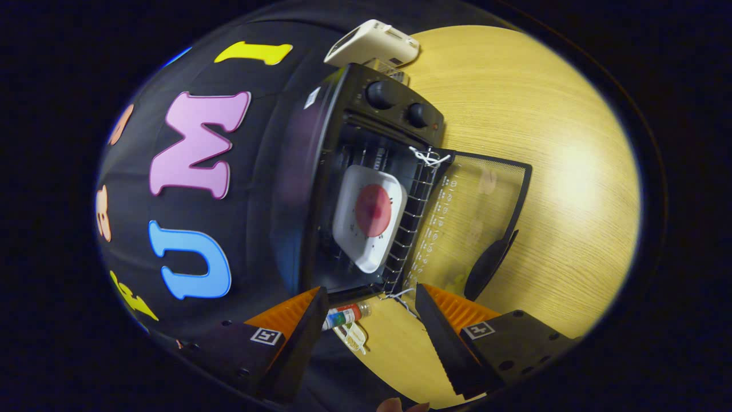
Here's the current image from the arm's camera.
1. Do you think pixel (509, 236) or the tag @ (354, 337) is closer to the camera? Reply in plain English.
Going with pixel (509, 236).
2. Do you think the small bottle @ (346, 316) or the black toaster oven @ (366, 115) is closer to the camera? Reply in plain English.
Going with the black toaster oven.
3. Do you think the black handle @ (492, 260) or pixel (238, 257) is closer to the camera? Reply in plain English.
Going with the black handle @ (492, 260).
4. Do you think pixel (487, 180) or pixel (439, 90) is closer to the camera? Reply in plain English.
Going with pixel (487, 180).
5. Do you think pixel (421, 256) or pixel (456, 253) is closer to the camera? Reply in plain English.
Going with pixel (456, 253).
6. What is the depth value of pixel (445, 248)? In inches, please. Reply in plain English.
I'd say 9.5 in.
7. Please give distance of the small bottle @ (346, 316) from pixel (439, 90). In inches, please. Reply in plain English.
Around 22.7 in.
